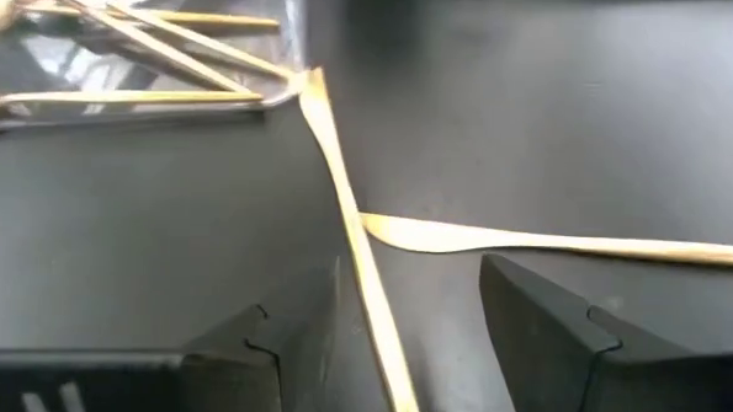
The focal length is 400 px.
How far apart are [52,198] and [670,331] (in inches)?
11.17

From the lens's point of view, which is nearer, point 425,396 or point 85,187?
point 425,396

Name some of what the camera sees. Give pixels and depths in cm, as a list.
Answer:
- slim gold utensil (360, 245): 18.1 cm

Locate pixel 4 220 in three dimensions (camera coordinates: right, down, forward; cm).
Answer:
(-16.7, 0.7, 18.5)

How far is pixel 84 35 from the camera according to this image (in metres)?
0.24

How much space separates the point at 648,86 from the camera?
0.804 feet

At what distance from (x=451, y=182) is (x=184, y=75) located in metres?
0.16

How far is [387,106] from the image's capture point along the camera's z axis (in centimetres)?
22.9

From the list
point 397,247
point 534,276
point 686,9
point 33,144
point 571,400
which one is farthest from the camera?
point 686,9

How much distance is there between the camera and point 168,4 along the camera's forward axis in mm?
251

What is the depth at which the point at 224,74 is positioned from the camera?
233 mm

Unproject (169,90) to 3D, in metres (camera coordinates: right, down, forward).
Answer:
(-0.112, -0.066, 0.228)

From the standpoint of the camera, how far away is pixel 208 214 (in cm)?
18.9

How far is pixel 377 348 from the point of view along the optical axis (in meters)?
0.16

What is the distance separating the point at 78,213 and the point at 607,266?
0.25 m

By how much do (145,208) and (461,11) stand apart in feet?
0.78

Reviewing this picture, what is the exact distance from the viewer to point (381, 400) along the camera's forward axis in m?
0.15

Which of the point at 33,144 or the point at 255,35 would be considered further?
the point at 255,35
